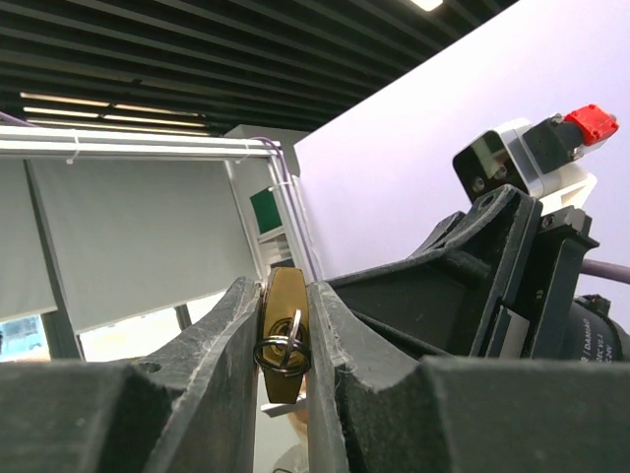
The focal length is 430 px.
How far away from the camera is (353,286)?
0.504ft

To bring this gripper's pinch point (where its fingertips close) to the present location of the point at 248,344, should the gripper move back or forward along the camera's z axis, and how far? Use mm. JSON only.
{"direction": "back", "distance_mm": 63}

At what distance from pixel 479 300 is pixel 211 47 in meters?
2.51

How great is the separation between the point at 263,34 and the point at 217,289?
1654mm

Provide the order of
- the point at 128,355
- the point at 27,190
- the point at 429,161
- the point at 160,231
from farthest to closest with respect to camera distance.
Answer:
the point at 160,231
the point at 128,355
the point at 27,190
the point at 429,161

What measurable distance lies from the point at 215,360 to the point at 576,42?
2.026 ft

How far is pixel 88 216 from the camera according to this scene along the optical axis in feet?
7.87

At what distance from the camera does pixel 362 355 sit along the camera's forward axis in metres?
0.08

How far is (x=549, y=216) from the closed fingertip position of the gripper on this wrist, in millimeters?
102

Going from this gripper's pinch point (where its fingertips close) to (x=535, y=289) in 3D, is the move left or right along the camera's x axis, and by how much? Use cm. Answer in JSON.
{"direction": "right", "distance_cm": 8.6}

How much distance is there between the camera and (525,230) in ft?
0.52

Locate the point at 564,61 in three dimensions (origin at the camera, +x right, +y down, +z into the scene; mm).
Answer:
(307, -216, 535)

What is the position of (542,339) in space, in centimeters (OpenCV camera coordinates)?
(7.2, 3.3, 13.8)

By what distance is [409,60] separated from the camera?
317.1cm

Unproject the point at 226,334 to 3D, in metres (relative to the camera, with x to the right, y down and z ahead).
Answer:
(-0.019, 0.021, 0.090)

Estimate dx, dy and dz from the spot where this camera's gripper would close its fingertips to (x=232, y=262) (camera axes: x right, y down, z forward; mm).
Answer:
(-597, 174, 2950)

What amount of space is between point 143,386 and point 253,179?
3.22m

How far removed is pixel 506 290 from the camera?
14.8 cm

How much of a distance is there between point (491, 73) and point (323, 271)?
42.8 centimetres

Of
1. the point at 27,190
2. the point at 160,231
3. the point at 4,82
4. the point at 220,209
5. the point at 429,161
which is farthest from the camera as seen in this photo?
the point at 220,209

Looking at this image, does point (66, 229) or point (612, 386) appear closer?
point (612, 386)

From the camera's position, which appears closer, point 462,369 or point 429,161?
point 462,369

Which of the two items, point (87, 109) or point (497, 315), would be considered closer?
point (497, 315)

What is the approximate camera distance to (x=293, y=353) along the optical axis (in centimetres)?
11.5

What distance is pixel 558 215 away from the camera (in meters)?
0.16

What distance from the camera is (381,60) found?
305.9cm

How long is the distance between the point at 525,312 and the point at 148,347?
105.80 inches
